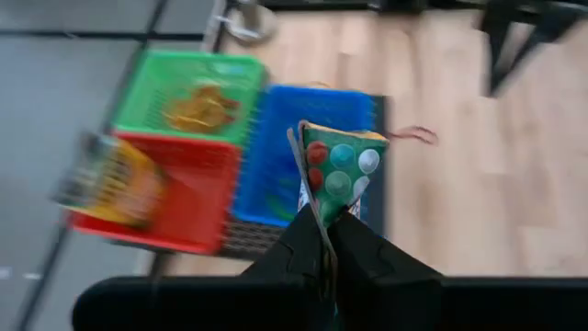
Estimate the distance from the camera to the yellow box seen at <116, 179>.
Options: 10.9 in | 20.5 in
Answer: 10.9 in
Next, the distance between pixel <500, 285> and the yellow box seen at <116, 179>.
Options: 108.3 in | 52.3 in | 12.2 in | 25.2 in
Answer: 12.2 in
Who's farther from the camera here, pixel <58, 85> or pixel <461, 245>?
Options: pixel <58, 85> | pixel <461, 245>
Answer: pixel <58, 85>
what's the real distance pixel <461, 245> to pixel <58, 85>
Options: 52.8 in | 90.1 in
Answer: 90.1 in
Pixel <500, 285> closer than 0.6 in to the lens?
Options: Yes | No
Answer: No
Can you tell how much farther the camera is from pixel <45, 246> than from pixel <407, 187>?
Options: 76.6 in | 37.2 in
Answer: 37.2 in
Tell me how far into the scene pixel <62, 81> sits, measured from the camera.
Options: 71.9 in | 155.4 in
Answer: 71.9 in
Can you tell if pixel <280, 127> is more than 28 in away from the camera?
Options: Yes | No
Answer: No
